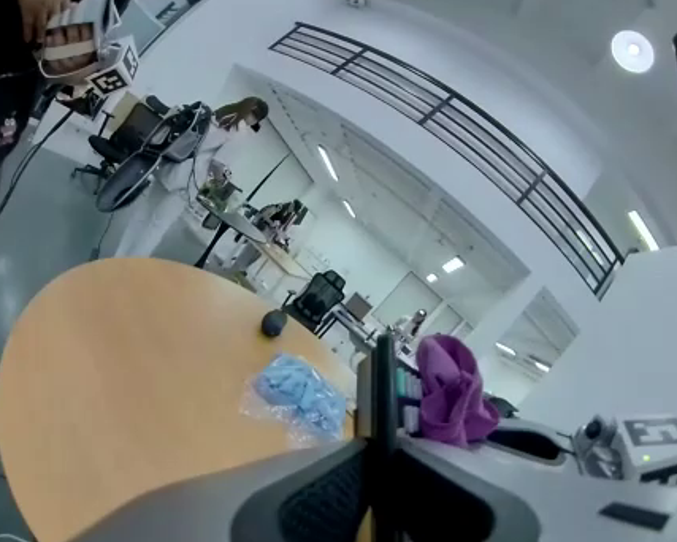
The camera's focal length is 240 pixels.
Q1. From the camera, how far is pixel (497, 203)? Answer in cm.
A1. Roughly 223.8 centimeters

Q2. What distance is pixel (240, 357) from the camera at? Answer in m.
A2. Roughly 0.536 meters

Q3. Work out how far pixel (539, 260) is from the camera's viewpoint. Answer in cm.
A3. Roughly 205.5 centimeters

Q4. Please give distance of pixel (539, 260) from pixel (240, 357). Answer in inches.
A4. Roughly 112.0 inches

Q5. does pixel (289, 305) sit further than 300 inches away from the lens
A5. No

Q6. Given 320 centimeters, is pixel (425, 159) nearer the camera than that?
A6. Yes

